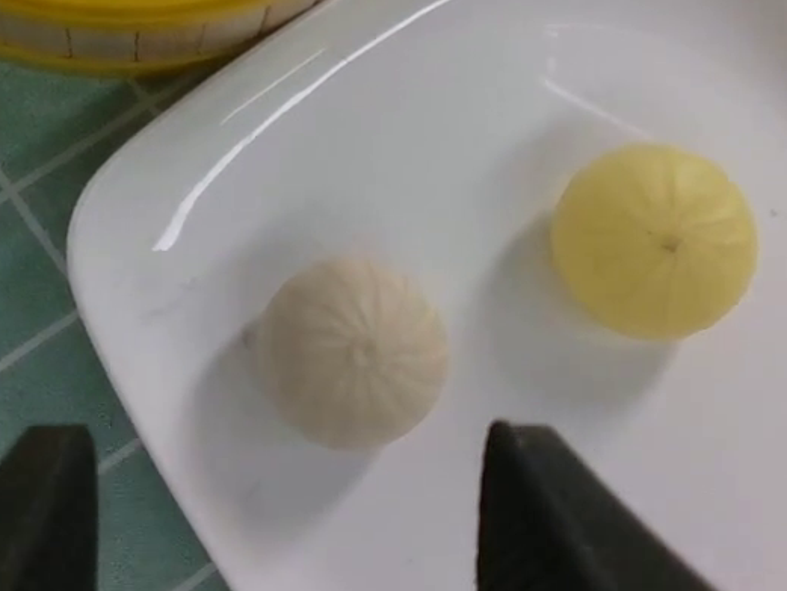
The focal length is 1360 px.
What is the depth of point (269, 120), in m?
0.396
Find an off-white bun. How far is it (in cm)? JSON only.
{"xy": [348, 342], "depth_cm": 35.3}
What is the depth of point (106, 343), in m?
0.368
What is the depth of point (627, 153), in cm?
38.2
